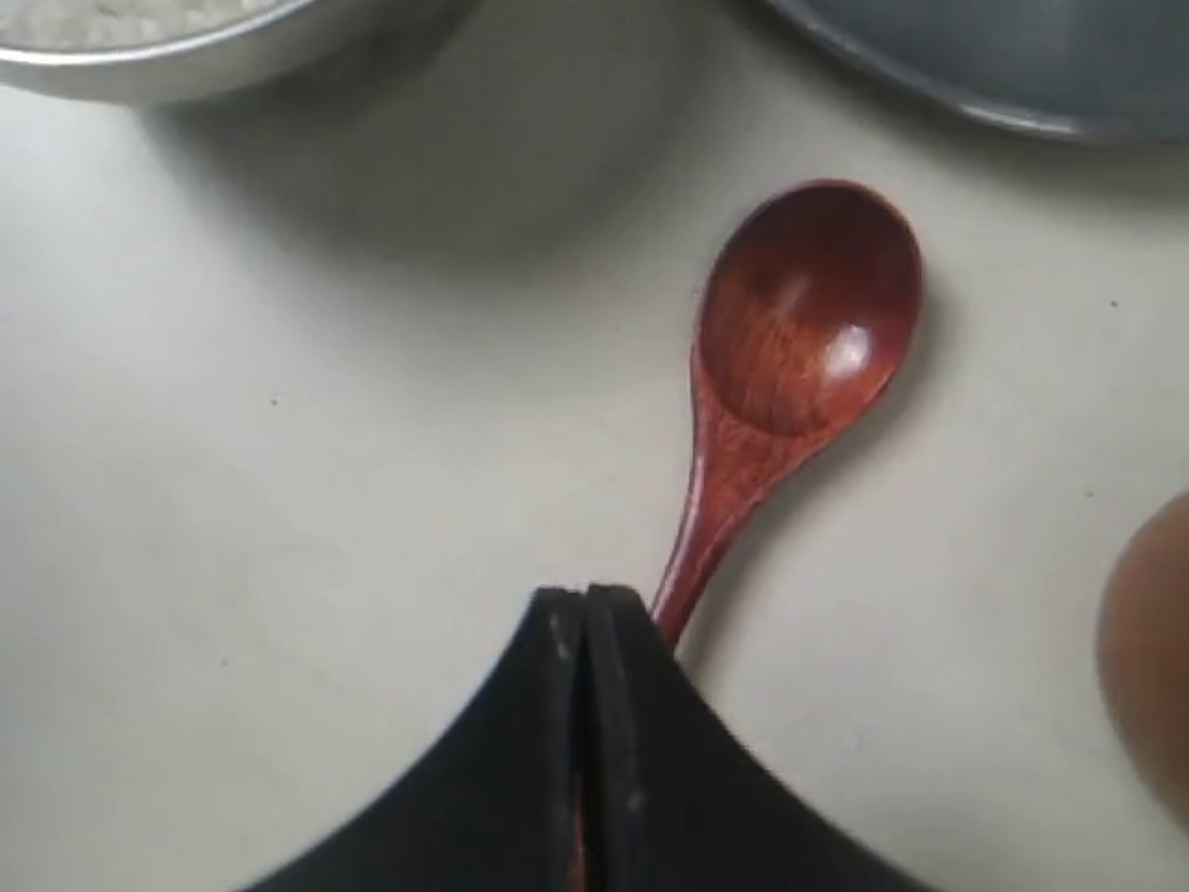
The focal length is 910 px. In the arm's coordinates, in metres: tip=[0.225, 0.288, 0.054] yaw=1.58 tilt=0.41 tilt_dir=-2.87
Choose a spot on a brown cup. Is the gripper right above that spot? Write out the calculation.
Brown cup: pixel (1152, 651)
Going straight down, the gripper lands at: (619, 580)
Error right in the picture ≈ 0.084 m
Error up in the picture ≈ -0.003 m
Picture right, in the arm's axes = (cos(yaw), sin(yaw)) = (cos(1.58), sin(1.58)) = (-0.009, 1.000)
Picture up, in the arm's axes = (-sin(yaw), cos(yaw)) = (-1.000, -0.009)
Move = error right · picture right + error up · picture up = 0.084 · (-0.009, 1.000) + (-0.003) · (-1.000, -0.009) = (0.002, 0.084) m
Target = tip + move = (0.225, 0.288) + (0.002, 0.084) = (0.227, 0.372) m
Distance to move = √(0.002² + 0.084²) = 0.084 m
Lined up (within 0.02 m)? 0.084 ≥ 0.02, so no
